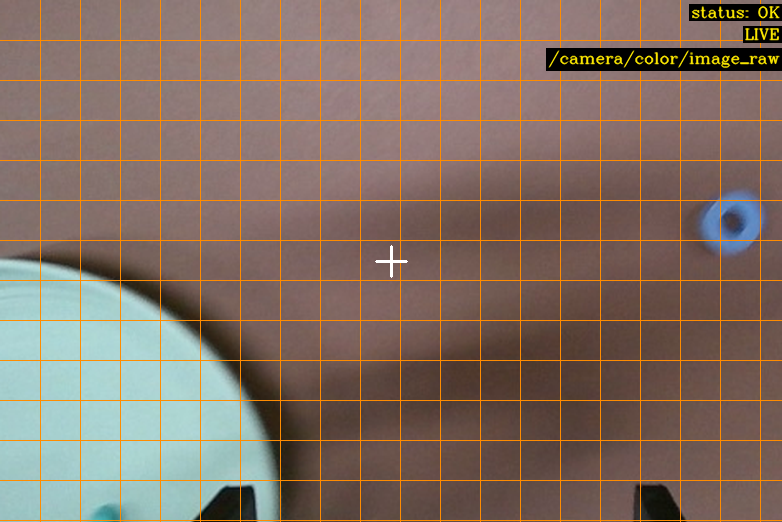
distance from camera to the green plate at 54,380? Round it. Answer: 27 cm
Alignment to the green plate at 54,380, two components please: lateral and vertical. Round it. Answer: Left 17 cm and up 0 cm
